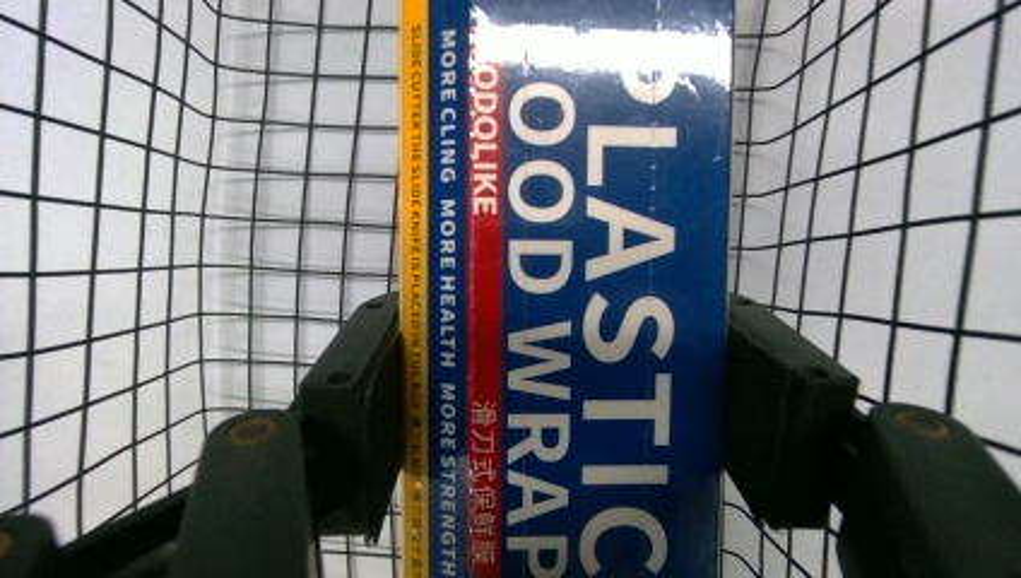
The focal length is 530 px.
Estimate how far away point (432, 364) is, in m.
0.07
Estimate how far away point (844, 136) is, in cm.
13.0
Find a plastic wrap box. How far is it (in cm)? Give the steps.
Position in the image: (579, 278)
Endpoints: (403, 289), (726, 289)
Size in the image = 726 − 403 = 323 px
True size ≈ 4.3 cm
Distance = focal length × true size / size in the image = 530 × 4.3 / 323 = 7.1 cm
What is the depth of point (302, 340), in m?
0.14
